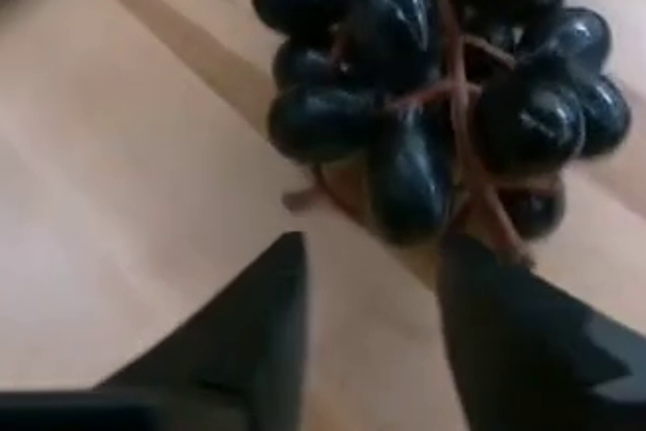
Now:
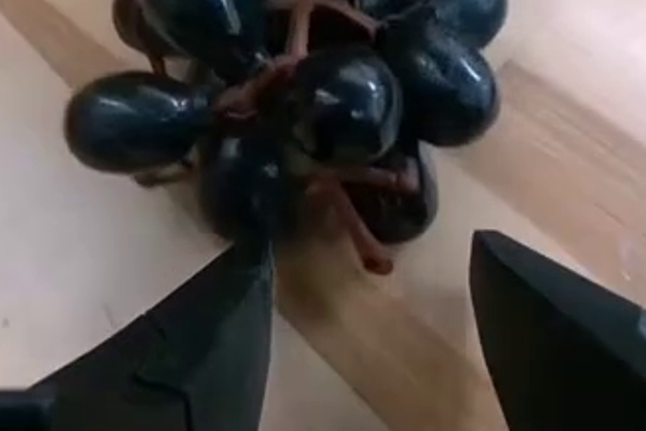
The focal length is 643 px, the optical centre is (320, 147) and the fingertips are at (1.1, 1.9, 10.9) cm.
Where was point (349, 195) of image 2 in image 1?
[501, 200]
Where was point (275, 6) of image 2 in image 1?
[442, 43]
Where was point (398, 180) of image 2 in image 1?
[549, 188]
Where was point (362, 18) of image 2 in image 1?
[499, 53]
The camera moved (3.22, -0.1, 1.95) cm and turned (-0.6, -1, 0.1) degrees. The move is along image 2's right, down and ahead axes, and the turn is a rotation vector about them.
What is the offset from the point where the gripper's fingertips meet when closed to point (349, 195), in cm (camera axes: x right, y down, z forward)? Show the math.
Match in image 1: (501, 200)
Lens distortion: small
With the camera's turn undone = (501, 200) rotated by (0.6, 1, -0.1) degrees = (513, 193)
Disparity in x = 513 − 349 = 164 px
Pixels from centre = 513 − 320 = 193 px
Depth = (focal length × move right − pixels from centre × move ahead) / disparity = (643 × 3.22 − 193 × 1.95) / 164 = (2070.46 − 376.35) / 164 = 1694.11 / 164 = 10.3 cm
Right of the camera = (x − centre x) × depth / focal length = (349 − 320) × 10.3 / 643 = 0.5 cm
Down from the camera = (y − centre y) × depth / focal length = (195 − 147) × 10.3 / 643 = 0.8 cm
From the fingertips = (right, down, depth) − fingertips = (0.5, 0.8, 10.3) − (1.1, 1.9, 10.9) = (-0.6, -1.1, -0.6) cm
Between the fingers? maybe
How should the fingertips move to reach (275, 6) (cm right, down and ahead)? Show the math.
Match in image 1: (442, 43)
Lens distortion: small
With the camera's turn undone = (442, 43) rotated by (0.6, 1, -0.1) degrees = (454, 35)
Disparity in x = 454 − 275 = 179 px
Pixels from centre = 454 − 320 = 134 px
Depth = (focal length × move right − pixels from centre × move ahead) / disparity = (643 × 3.22 − 134 × 1.95) / 179 = (2070.46 − 261.3) / 179 = 1809.16 / 179 = 10.1 cm
Right of the camera = (x − centre x) × depth / focal length = (275 − 320) × 10.1 / 643 = -0.7 cm
Down from the camera = (y − centre y) × depth / focal length = (6 − 147) × 10.1 / 643 = -2.2 cm
From the fingertips = (right, down, depth) − fingertips = (-0.7, -2.2, 10.1) − (1.1, 1.9, 10.9) = (-1.8, -4.1, -0.8) cm
Between the fingers? no
